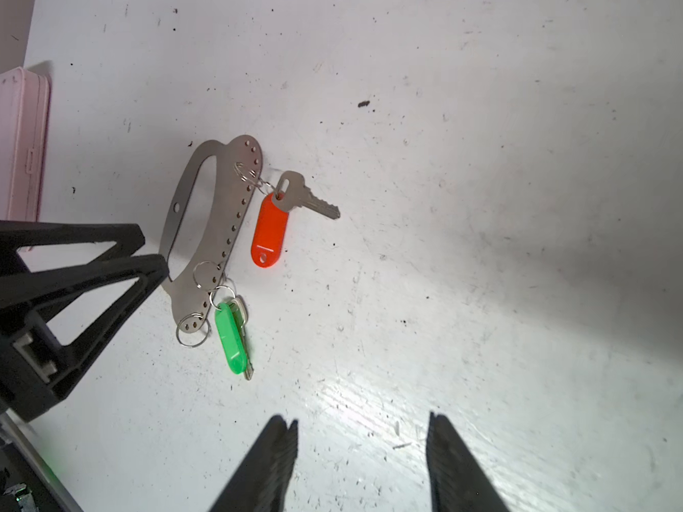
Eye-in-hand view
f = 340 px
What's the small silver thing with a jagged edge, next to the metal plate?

a key

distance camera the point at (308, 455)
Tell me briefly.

It's 22.1 cm away.

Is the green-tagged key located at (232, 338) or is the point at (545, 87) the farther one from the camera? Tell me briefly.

The green-tagged key located at (232, 338) lies farther out.

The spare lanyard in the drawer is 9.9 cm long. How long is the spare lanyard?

9.9 cm

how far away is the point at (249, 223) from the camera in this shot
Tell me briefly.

Around 25.2 cm.

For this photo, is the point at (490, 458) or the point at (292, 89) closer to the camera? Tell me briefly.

It's the point at (490, 458).

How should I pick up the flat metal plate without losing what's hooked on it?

Grip it by its bare curved handle side and lift slowly so the hanging keys don't snag or swing.

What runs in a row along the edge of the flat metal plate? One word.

Holes

